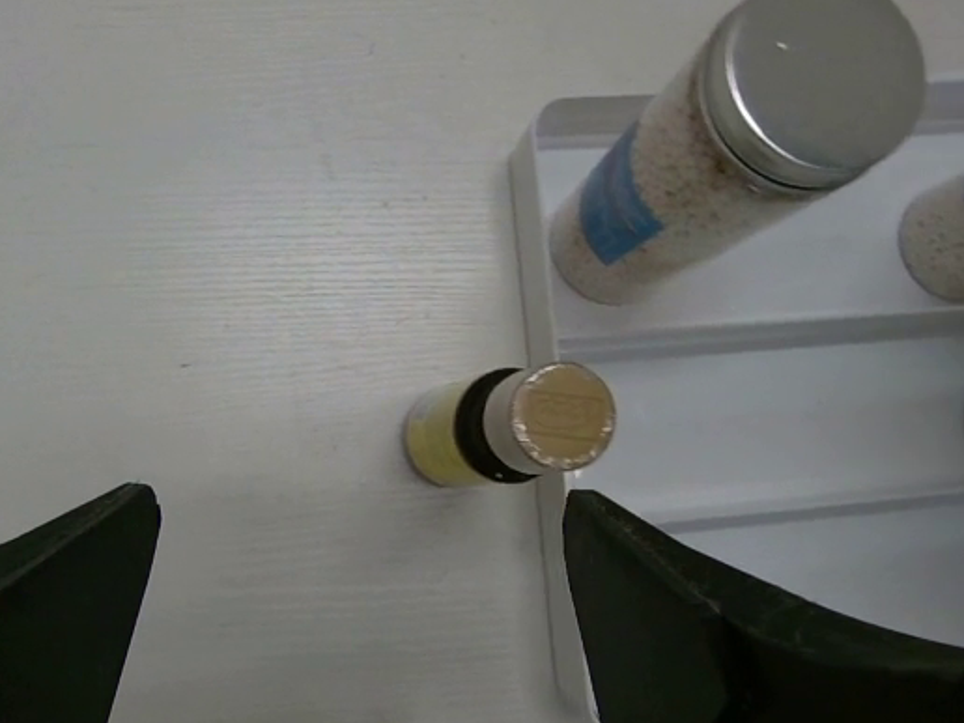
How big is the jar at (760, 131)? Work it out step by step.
Real span ≈ 15.0 cm
Opposite edges: (594, 298), (890, 2)
Apparent span = sqrt((890 - 594)^2 + (298 - 2)^2) = 419 px
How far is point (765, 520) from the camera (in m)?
0.338
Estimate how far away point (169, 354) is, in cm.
32.4
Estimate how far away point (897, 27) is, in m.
0.196
